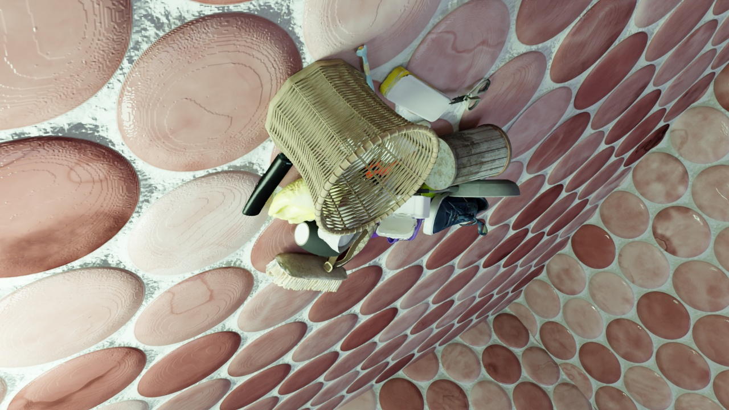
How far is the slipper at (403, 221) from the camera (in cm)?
138.7
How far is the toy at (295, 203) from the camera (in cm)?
103.7
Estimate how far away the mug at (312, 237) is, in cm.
114.7
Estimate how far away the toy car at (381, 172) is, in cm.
111.2
